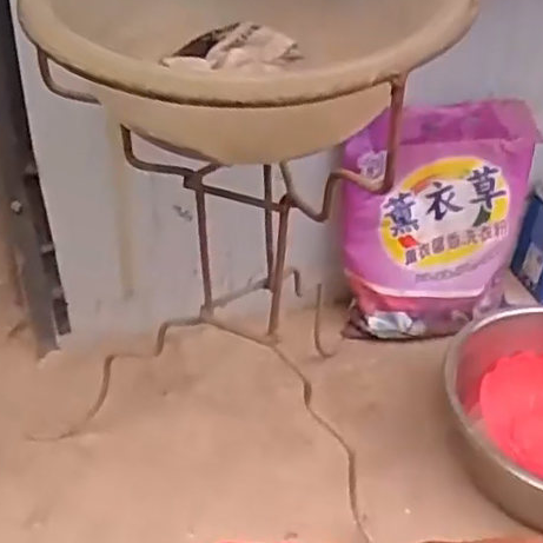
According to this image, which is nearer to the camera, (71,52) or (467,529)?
(71,52)

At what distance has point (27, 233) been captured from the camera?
0.975 metres

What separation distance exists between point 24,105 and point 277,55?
325 mm

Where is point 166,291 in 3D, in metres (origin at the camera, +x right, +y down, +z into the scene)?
(-0.149, 0.028, 1.094)

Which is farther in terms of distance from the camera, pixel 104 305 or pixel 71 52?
pixel 104 305

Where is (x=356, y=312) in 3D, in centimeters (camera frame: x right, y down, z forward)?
(12.7, 6.2, 116.7)

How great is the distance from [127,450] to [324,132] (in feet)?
1.864

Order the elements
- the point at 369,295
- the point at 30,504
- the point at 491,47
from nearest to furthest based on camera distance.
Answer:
the point at 30,504 < the point at 491,47 < the point at 369,295

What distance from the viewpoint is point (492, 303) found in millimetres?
1164

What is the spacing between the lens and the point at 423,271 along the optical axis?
1104mm

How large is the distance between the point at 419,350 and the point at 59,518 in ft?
1.836

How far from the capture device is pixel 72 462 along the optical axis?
956 mm

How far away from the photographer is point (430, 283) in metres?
1.106

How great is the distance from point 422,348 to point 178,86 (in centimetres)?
75.9

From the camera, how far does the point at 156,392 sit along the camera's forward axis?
40.98 inches

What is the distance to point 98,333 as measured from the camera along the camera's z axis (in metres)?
1.097

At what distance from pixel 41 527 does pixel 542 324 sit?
2.245ft

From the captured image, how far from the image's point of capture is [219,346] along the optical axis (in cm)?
109.7

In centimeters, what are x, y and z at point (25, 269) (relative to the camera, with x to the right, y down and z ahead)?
(-32.4, -0.3, 100.8)

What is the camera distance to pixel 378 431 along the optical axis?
1.015m

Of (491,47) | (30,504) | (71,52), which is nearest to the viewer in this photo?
(71,52)

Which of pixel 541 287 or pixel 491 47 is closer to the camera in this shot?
pixel 491 47

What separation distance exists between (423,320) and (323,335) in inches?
5.87
